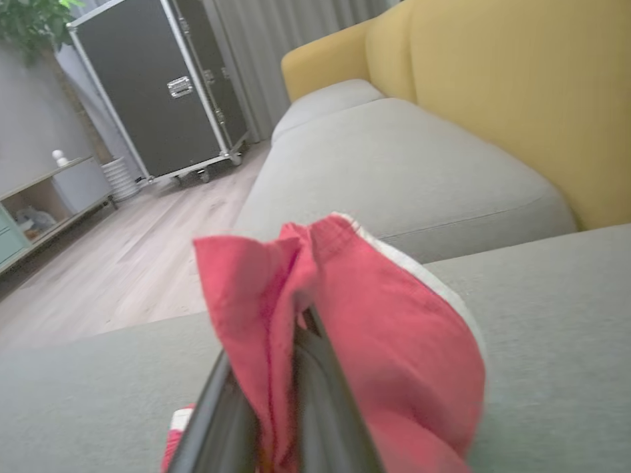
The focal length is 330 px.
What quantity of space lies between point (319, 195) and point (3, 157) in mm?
2777

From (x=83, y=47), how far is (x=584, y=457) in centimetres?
294.5

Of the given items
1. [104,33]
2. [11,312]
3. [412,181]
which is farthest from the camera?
[104,33]

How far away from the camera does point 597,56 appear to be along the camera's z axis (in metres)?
0.440

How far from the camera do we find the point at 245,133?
123.62 inches

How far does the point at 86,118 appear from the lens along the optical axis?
2.745 metres

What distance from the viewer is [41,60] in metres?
2.673

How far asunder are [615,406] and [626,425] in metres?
0.011

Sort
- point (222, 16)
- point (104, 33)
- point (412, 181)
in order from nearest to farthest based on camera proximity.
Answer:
point (412, 181), point (104, 33), point (222, 16)

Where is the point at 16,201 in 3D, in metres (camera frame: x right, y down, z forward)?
(-2.161, -0.269, 2.133)

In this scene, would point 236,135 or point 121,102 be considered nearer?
point 121,102

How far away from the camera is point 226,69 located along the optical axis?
10.004ft

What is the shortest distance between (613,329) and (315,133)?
986 millimetres

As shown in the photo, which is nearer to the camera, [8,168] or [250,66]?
[8,168]

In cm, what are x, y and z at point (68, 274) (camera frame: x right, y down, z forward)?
(-140.6, 21.1, 170.2)

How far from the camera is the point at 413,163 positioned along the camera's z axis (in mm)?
647

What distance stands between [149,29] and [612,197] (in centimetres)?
253.9

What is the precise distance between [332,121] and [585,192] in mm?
855

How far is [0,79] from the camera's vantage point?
224.7 centimetres

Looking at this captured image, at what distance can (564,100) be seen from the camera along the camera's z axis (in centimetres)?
51.3

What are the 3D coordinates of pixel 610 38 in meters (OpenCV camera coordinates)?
(0.336, -0.226, 0.414)

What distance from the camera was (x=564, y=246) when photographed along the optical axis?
34.0 centimetres

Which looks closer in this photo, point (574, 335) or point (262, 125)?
point (574, 335)
